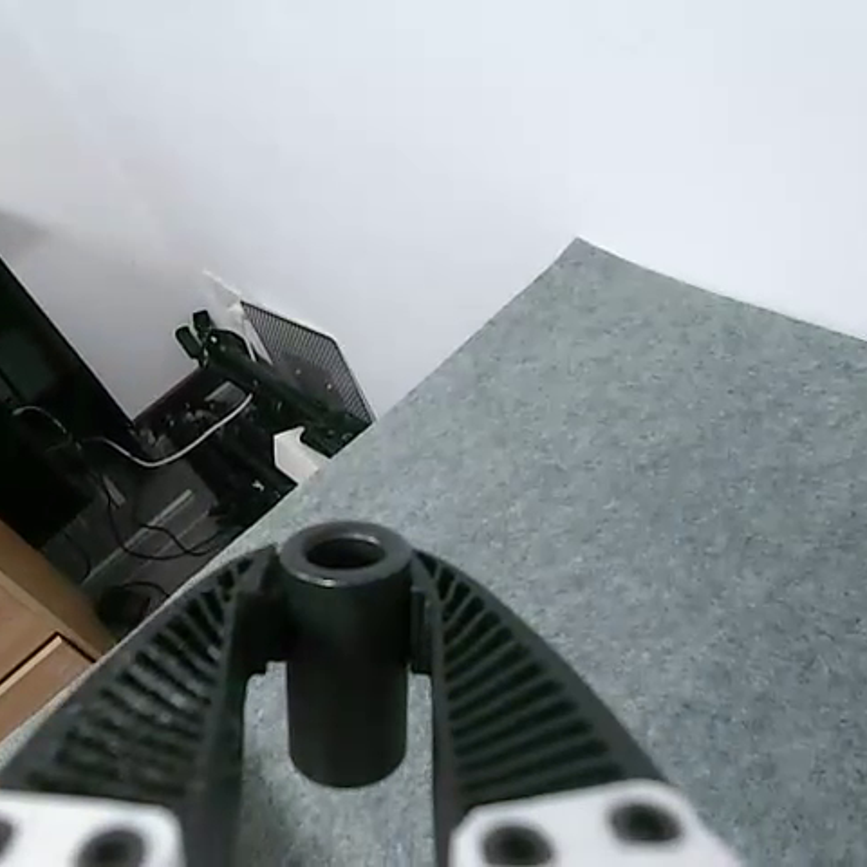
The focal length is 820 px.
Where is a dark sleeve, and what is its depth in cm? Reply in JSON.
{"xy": [347, 678], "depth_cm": 12.5}
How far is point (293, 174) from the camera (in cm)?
83.3
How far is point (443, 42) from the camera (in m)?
0.55
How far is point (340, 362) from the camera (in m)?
1.04
